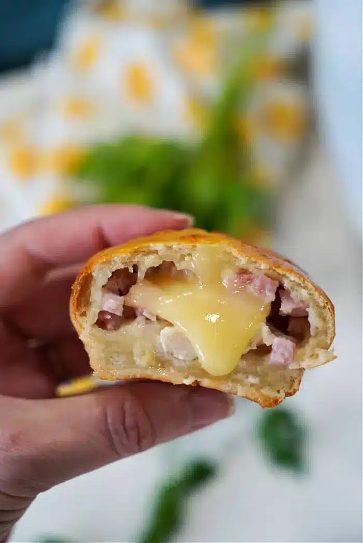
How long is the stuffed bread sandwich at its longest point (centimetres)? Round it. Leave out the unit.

8

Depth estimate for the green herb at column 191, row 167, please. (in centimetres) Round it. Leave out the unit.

42

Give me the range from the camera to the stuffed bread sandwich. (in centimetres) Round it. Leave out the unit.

24

